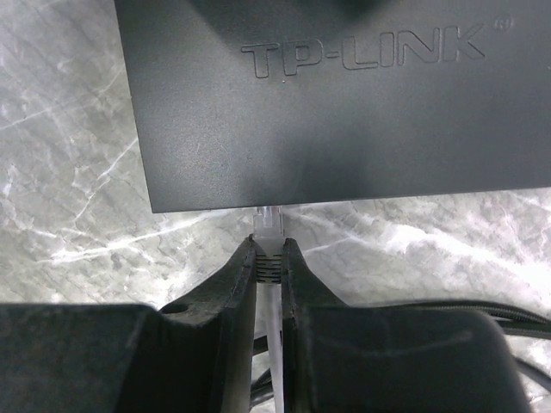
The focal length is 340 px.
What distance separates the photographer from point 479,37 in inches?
4.23

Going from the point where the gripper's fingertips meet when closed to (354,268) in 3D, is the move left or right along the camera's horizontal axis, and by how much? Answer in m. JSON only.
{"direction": "right", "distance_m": 0.039}

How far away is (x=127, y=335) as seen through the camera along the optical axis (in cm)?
3.2

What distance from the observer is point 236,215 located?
15.2 cm

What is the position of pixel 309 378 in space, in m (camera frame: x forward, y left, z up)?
(0.030, -0.002, -0.016)

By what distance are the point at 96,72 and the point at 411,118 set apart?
0.13 m

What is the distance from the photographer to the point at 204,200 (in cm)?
12.7

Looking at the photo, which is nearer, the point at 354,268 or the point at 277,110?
the point at 277,110

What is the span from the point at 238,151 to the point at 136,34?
0.168 feet

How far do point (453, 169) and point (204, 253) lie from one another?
0.11 meters

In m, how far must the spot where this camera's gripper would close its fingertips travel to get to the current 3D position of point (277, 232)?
0.01

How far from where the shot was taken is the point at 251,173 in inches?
4.85

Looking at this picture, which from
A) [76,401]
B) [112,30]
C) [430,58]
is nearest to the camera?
[76,401]

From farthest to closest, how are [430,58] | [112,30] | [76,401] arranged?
[112,30], [430,58], [76,401]

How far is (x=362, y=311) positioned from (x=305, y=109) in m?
0.09

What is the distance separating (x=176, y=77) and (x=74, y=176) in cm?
7.5

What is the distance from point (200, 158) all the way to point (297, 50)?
5.0cm

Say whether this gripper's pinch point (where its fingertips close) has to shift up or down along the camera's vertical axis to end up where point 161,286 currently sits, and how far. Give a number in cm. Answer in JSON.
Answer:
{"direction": "down", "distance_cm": 2.1}

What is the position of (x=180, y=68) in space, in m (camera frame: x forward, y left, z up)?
(0.115, 0.035, 0.046)

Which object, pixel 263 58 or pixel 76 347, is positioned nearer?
pixel 76 347

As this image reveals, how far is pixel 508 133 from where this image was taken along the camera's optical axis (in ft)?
0.38

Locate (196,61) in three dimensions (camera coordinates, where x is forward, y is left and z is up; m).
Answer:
(0.114, 0.029, 0.048)

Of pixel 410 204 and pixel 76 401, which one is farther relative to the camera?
pixel 410 204

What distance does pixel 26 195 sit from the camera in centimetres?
15.6

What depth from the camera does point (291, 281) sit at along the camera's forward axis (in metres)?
0.09

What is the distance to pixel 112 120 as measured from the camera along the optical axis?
0.473 feet

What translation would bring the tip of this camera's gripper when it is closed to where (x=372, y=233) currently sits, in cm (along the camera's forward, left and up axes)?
(0.1, -4.6, 0.6)
